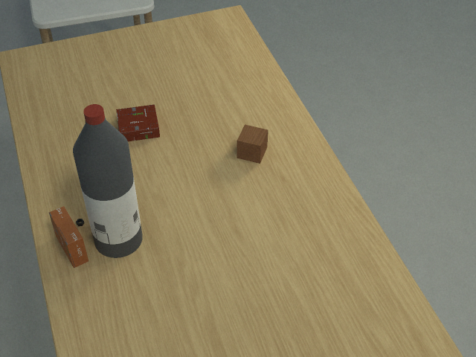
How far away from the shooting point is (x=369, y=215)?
1.324 m

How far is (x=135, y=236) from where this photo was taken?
1.243 m

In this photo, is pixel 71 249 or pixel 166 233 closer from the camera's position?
pixel 71 249

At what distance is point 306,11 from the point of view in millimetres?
3341

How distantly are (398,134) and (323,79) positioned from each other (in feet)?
1.432

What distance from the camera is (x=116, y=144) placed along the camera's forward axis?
1.088 metres

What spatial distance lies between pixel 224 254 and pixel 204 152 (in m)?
0.263

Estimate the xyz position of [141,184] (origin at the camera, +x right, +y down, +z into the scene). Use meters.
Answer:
(-0.189, 0.011, 1.376)

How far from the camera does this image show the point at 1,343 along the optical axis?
83.56 inches

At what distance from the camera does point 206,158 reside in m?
1.425

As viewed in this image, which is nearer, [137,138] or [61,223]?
[61,223]

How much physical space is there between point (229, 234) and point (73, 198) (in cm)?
31.4

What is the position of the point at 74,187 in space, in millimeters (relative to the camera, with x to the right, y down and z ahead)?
(-319, 18, 1369)

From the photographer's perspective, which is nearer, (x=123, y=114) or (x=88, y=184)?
(x=88, y=184)

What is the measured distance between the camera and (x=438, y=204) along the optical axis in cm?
251.0

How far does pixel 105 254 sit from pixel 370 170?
1.564 meters

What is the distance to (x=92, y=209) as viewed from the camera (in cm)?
116.6
